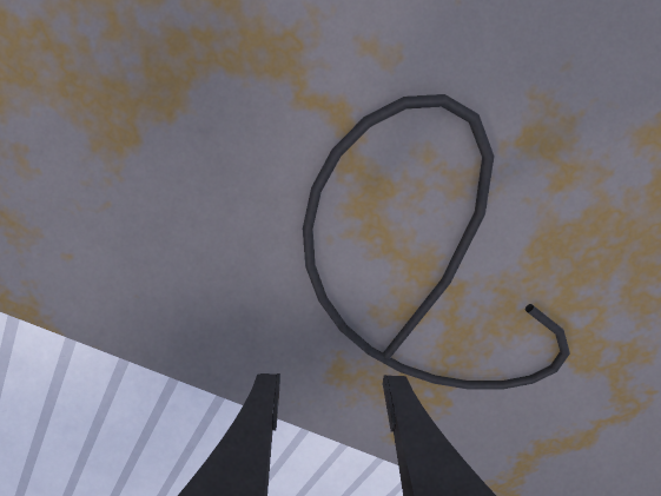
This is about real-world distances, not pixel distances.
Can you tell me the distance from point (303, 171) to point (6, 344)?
0.551 feet

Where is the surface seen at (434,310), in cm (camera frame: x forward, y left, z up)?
(20.7, -4.8, -2.9)

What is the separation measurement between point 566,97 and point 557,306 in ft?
0.322

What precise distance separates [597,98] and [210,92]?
0.138 meters

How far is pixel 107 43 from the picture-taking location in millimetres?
144

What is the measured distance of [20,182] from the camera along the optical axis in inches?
6.61

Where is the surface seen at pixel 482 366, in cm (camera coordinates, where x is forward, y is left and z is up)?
(22.7, -7.8, -6.1)

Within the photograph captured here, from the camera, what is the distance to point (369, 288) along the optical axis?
19.9 centimetres

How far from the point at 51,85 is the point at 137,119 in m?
0.029

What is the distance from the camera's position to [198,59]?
0.485 ft

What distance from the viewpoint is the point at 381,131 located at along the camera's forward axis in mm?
162

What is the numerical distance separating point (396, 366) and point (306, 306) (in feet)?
0.184

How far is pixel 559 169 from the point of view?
6.79 inches

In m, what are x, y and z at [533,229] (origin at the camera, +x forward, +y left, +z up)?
(0.186, -0.085, 0.008)

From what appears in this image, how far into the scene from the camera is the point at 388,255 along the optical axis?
0.624 ft

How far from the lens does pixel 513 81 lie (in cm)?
15.5

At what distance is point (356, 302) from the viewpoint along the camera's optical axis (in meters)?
0.203
